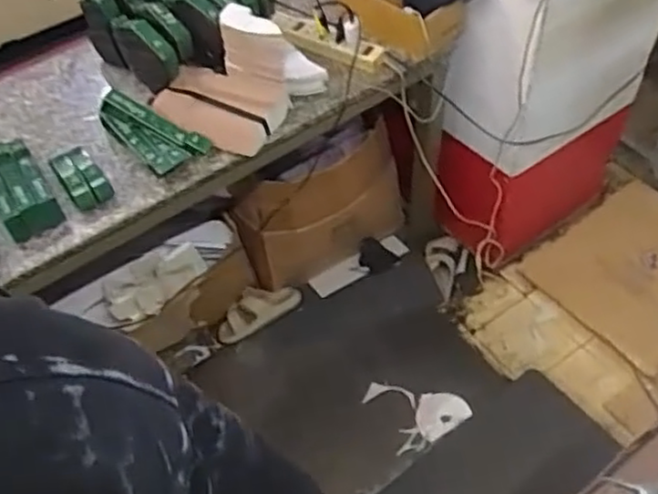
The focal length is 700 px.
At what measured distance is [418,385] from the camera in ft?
6.17

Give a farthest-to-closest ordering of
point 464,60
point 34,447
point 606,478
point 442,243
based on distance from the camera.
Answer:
1. point 442,243
2. point 464,60
3. point 606,478
4. point 34,447

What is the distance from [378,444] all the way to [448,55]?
38.07 inches

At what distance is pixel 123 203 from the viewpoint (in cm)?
137.8

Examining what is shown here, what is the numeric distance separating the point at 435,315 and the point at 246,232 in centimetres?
63.2

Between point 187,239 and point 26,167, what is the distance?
1.755 feet

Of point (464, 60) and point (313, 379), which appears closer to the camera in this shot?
point (464, 60)

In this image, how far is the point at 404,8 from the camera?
154.3 centimetres

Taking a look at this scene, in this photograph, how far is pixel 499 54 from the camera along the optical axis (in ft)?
5.09

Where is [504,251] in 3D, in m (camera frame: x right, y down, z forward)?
(0.526, 0.012, 2.094)

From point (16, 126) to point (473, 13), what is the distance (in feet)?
3.47

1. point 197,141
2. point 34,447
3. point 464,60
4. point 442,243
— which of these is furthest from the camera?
point 442,243

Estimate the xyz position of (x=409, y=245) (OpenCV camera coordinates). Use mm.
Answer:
(253, -4, 2191)

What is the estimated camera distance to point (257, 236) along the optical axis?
1.88 metres

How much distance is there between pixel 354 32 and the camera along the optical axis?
156.0cm

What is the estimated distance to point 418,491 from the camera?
5.436ft

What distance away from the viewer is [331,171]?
6.055ft

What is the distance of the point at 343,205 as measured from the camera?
189.4 centimetres

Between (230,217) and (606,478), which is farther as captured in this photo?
(230,217)

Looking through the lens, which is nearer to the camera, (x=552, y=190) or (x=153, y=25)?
(x=153, y=25)

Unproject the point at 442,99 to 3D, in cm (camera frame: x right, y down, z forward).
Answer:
(27.7, -36.0, 170.7)

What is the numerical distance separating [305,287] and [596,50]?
1.04 meters

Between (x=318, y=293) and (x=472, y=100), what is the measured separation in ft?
2.53
